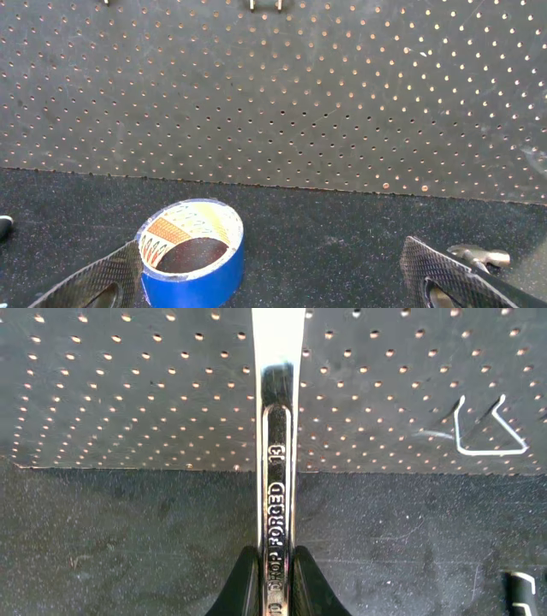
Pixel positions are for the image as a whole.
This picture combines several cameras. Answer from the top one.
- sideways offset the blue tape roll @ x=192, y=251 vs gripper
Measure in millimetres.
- 82mm to the left, approximately.
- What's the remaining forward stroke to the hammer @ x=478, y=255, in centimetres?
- Looks like 12.7cm.
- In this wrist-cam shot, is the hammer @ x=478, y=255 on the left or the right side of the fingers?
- Should be right.
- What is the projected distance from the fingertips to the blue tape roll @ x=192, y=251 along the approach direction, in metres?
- Still 0.126m.
